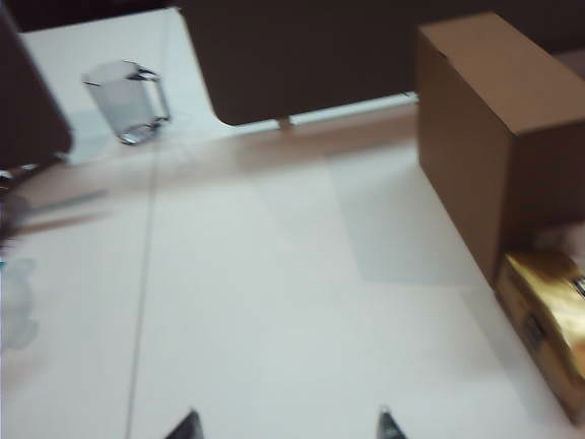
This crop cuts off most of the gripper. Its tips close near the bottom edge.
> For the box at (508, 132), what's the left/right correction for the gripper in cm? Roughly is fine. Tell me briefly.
14 cm to the right, approximately.
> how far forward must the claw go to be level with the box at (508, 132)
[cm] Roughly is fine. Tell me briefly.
Around 29 cm to go.
